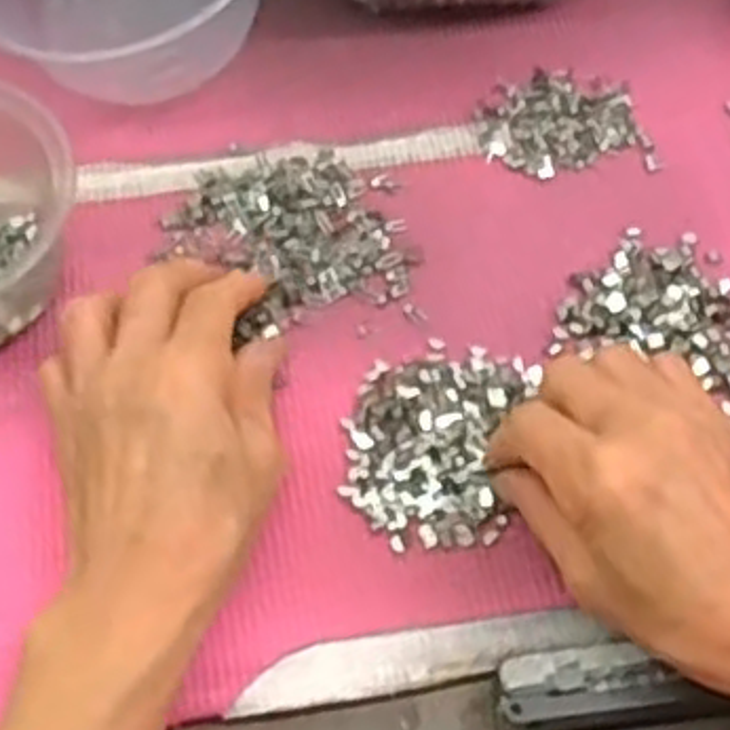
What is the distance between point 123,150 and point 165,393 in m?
0.178

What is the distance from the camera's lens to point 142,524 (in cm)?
38.0

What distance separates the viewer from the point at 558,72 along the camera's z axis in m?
0.536

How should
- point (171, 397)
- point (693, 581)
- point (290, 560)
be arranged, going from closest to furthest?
point (693, 581)
point (171, 397)
point (290, 560)

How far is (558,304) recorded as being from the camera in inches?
18.70

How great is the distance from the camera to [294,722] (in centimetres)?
40.8

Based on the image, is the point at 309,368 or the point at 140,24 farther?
the point at 140,24

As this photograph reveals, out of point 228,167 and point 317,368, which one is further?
point 228,167

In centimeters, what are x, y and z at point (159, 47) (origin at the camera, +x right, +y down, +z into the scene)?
(-9.2, -14.2, 53.4)

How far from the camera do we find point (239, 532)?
1.289ft

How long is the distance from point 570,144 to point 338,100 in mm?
111

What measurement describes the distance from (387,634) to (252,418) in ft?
0.289

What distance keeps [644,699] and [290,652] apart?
0.120 metres

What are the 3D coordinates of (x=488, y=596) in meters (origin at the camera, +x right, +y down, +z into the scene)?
(0.044, 0.081, 0.420)

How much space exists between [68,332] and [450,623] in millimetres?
169

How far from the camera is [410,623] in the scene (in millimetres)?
418

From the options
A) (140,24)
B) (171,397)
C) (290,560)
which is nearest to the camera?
(171,397)

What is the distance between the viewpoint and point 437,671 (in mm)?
410

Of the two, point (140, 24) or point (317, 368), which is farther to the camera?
point (140, 24)

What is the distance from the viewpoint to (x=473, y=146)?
0.517 metres

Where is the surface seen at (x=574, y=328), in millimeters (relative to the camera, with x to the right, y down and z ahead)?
(84, -15, 468)

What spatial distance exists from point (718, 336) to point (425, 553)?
14.6cm

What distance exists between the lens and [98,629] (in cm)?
37.1
